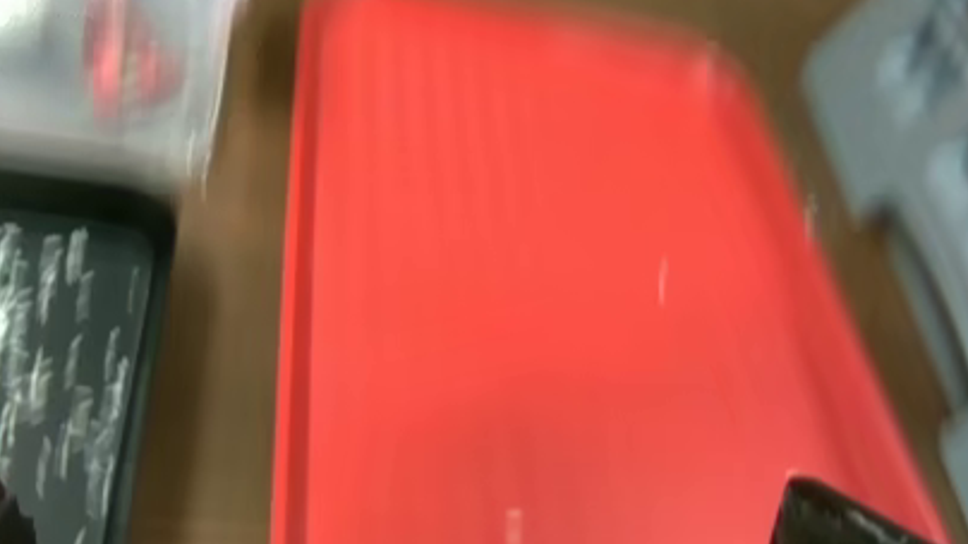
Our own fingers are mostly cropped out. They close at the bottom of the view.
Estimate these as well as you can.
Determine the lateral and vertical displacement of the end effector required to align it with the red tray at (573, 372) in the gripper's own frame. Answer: 0.079 m right / 0.137 m down
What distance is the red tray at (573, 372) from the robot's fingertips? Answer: 0.274 m
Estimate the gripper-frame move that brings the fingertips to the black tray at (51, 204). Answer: 0.147 m left / 0.056 m down / 0.229 m forward
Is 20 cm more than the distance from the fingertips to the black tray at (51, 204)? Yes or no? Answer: no
